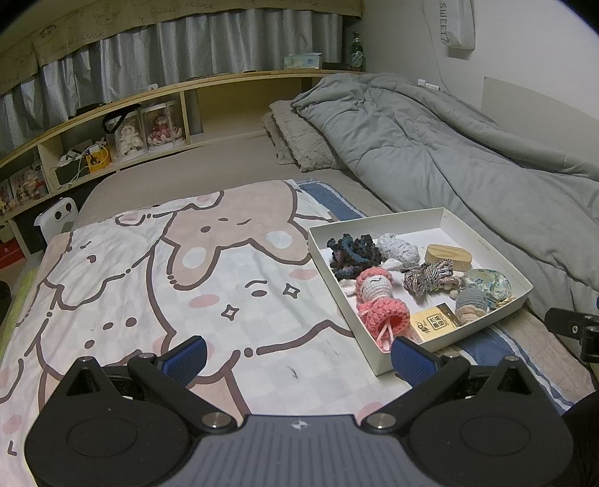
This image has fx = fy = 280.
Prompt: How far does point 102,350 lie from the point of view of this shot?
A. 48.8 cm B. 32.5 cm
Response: B. 32.5 cm

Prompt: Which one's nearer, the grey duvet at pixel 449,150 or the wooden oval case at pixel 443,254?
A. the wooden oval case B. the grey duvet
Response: A. the wooden oval case

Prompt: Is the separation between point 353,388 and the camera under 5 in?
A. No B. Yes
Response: A. No

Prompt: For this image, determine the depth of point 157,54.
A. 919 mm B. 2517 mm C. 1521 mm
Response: A. 919 mm

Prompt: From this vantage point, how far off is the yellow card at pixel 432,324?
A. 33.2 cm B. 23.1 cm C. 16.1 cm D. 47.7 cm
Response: A. 33.2 cm

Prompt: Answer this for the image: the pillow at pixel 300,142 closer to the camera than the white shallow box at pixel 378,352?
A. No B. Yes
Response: A. No

